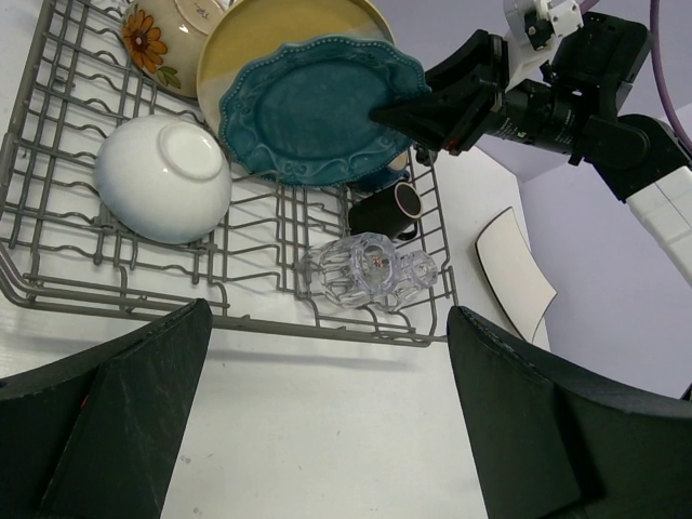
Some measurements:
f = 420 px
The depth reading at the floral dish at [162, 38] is 401 millimeters.
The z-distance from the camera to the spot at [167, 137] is 344 millimeters.
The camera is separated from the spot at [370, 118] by 428 millimeters.
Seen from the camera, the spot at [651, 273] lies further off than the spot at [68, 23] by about 389 millimeters.
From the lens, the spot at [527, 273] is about 851 millimeters away.
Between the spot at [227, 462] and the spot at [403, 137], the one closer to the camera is the spot at [227, 462].
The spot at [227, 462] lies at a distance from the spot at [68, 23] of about 434 millimeters.
